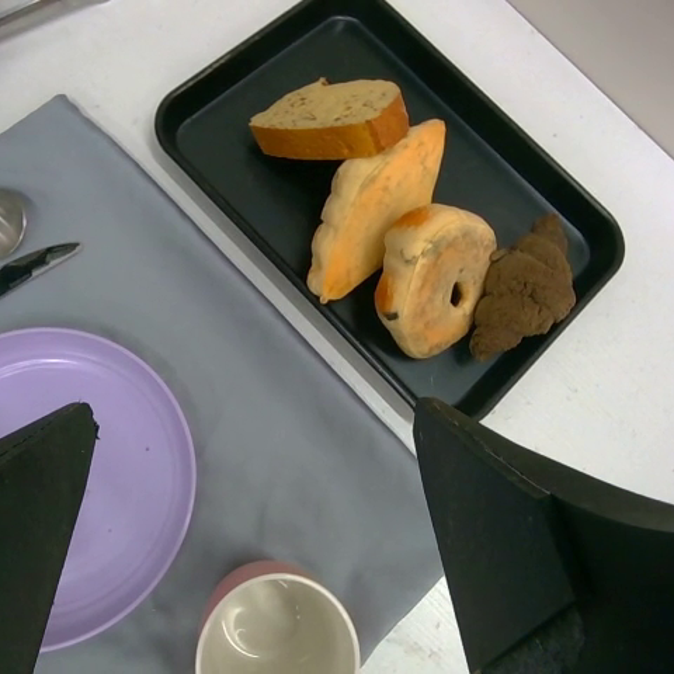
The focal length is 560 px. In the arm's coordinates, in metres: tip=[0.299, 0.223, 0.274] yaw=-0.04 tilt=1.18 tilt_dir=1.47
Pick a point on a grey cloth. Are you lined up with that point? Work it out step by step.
Grey cloth: pixel (308, 483)
Going straight down, the gripper lands at: (220, 473)
Gap right in the picture: about 0.061 m
Gap up in the picture: about -0.008 m
Picture right, in the arm's axes = (cos(yaw), sin(yaw)) = (cos(-0.04), sin(-0.04)) = (0.999, -0.040)
Picture up, in the arm's axes = (-sin(yaw), cos(yaw)) = (0.040, 0.999)
Move = gap right * picture right + gap up * picture up = 0.061 * (0.999, -0.040) + (-0.008) * (0.040, 0.999) = (0.061, -0.010) m
Target = tip + move = (0.299, 0.223) + (0.061, -0.010) = (0.360, 0.213) m
Distance to move = sqrt(0.061^2 + (-0.010)^2) = 0.062 m
Lined up (within 0.02 m)? 0.062 >= 0.02, so no
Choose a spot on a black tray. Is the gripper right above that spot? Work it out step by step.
Black tray: pixel (499, 176)
Going straight down, the gripper lands at: (220, 473)
Gap right in the picture: about 0.232 m
Gap up in the picture: about 0.244 m
Picture right, in the arm's axes = (cos(yaw), sin(yaw)) = (cos(-0.04), sin(-0.04)) = (0.999, -0.040)
Picture up, in the arm's axes = (-sin(yaw), cos(yaw)) = (0.040, 0.999)
Move = gap right * picture right + gap up * picture up = 0.232 * (0.999, -0.040) + 0.244 * (0.040, 0.999) = (0.242, 0.234) m
Target = tip + move = (0.299, 0.223) + (0.242, 0.234) = (0.541, 0.457) m
Distance to move = sqrt(0.242^2 + 0.234^2) = 0.337 m
Lined up (within 0.02 m)? 0.337 >= 0.02, so no
